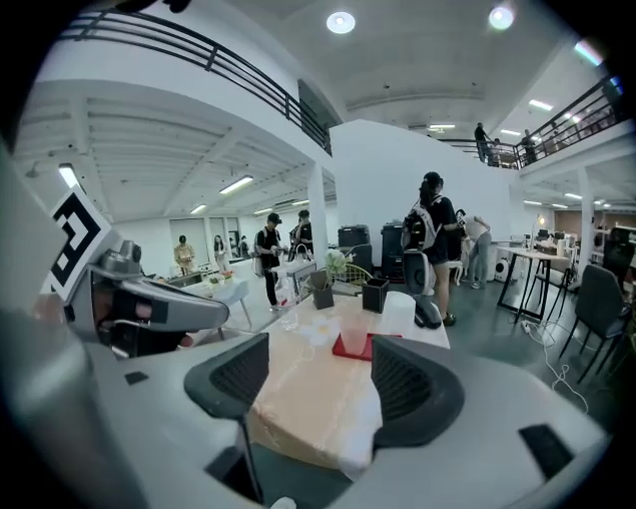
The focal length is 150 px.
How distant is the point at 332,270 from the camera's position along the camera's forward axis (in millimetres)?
735

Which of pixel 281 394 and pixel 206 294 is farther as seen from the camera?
pixel 206 294

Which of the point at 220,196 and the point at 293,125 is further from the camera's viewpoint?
the point at 220,196

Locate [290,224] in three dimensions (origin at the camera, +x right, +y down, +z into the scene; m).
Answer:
(-0.933, -1.021, 5.126)

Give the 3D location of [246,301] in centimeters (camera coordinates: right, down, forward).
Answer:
(-145.5, 94.5, 284.2)

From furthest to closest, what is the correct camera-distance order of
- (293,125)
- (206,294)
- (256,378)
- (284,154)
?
(284,154)
(293,125)
(206,294)
(256,378)

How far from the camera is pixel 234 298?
1.819 metres

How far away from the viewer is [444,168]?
88.30 inches

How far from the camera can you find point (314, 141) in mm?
2710

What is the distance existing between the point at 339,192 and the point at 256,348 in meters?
3.501

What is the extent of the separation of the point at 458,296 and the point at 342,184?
303.0cm

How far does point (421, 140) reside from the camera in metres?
2.331

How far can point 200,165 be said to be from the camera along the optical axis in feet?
6.602

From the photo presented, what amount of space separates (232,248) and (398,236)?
4.795m

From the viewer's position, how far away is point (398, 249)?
2.438 meters

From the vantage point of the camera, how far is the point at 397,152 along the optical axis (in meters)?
2.565

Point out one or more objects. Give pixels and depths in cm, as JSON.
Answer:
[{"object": "cup", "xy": [355, 334], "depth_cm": 34.7}]

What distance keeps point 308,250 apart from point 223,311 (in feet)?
8.497
